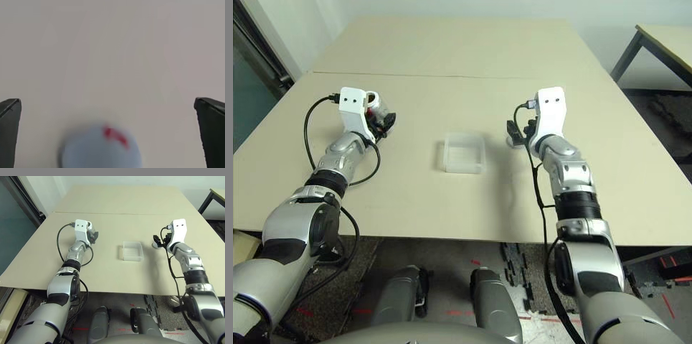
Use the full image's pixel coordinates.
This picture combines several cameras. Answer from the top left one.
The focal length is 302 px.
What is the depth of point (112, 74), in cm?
22.4
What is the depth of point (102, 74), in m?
0.223
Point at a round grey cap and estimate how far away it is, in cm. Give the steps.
Pixel: (100, 161)
Endpoints: (57, 162), (141, 162)
Size in pixels = 141 - 57 = 84 px
True size: about 5.1 cm
Distance from the camera = focal length * true size / size in pixels = 302 * 5.1 / 84 = 18.3 cm
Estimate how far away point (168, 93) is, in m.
0.216
